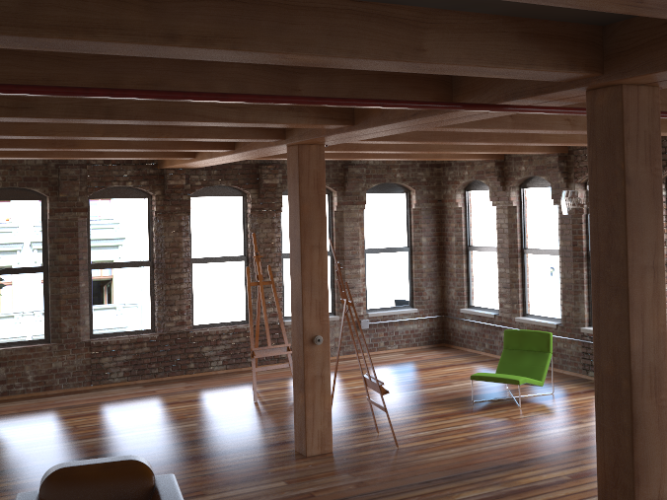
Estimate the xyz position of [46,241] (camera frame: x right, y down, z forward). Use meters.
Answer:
(-3.97, -0.13, 12.42)

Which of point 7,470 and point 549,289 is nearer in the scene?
point 7,470

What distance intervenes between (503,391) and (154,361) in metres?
5.07

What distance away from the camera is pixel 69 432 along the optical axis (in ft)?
33.4

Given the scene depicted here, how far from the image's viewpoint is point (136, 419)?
10.7m

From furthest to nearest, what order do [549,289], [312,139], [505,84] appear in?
[549,289] → [312,139] → [505,84]

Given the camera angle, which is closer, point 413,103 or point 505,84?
point 413,103

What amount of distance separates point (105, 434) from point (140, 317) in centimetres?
323

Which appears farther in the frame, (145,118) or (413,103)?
(145,118)

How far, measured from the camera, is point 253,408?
11.0m

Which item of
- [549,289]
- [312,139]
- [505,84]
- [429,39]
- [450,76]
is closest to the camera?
[429,39]

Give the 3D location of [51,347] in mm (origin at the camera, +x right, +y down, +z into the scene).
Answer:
(-3857, 1329, 12368)

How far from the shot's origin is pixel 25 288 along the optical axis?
40.5ft

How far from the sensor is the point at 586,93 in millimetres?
4902

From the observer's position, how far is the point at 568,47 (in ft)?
14.7

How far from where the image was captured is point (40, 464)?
891 cm

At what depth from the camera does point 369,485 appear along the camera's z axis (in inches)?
307

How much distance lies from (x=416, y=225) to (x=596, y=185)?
10.0 metres

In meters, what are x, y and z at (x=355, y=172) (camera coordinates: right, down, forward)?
(0.36, -1.26, 14.09)

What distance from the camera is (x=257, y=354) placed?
11489 mm

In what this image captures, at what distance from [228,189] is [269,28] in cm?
989

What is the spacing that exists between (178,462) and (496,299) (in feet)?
22.3

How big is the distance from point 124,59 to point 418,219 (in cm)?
1034
